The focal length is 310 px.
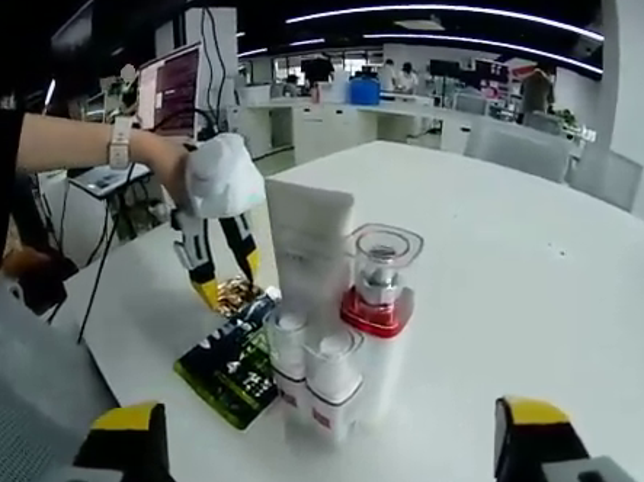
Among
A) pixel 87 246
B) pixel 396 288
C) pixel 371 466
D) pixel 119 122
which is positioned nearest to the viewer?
pixel 396 288

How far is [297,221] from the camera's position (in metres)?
0.174

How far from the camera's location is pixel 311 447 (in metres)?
0.201

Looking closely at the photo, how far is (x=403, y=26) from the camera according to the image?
444.1cm

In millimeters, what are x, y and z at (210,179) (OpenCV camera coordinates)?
(-92, -52, 237)

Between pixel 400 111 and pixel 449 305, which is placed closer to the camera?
pixel 449 305

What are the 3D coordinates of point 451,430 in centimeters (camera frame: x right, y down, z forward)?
(10.8, 15.6, 20.3)

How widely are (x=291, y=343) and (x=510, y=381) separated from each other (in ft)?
0.751

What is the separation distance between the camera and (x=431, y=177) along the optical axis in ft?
2.482

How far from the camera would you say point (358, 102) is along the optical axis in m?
2.691

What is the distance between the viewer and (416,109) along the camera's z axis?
98.41 inches

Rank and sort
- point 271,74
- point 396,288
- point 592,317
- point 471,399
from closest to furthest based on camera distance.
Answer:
point 396,288
point 471,399
point 592,317
point 271,74

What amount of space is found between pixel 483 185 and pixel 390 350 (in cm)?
71.6

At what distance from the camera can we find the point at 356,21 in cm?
450.5

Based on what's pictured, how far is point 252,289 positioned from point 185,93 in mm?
487

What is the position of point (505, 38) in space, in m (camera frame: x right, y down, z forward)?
(2.975, -3.502, 3.611)

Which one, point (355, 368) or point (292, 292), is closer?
point (355, 368)

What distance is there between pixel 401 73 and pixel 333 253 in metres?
5.553

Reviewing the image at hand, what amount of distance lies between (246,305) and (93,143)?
0.843 feet

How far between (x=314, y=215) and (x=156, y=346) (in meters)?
0.263

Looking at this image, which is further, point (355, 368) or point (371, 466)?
point (371, 466)

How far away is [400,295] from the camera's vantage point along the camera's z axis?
164mm

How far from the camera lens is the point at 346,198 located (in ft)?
0.499
